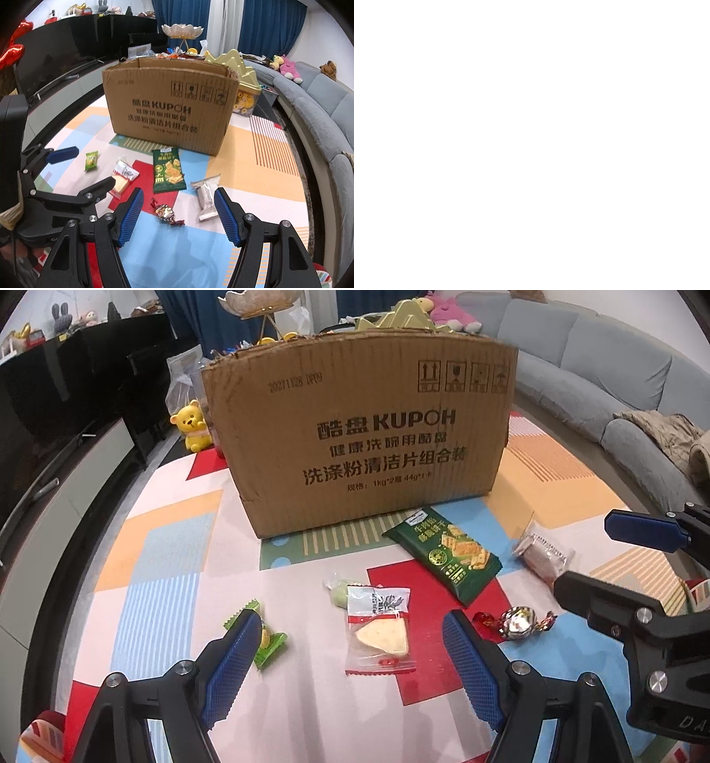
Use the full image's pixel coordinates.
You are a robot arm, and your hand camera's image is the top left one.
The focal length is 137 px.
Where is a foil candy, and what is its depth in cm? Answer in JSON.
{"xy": [166, 213], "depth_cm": 17.1}
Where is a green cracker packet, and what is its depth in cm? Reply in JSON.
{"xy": [169, 170], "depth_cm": 22.6}
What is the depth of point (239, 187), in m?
0.219
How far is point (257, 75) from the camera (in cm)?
137.7
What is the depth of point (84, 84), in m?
1.006
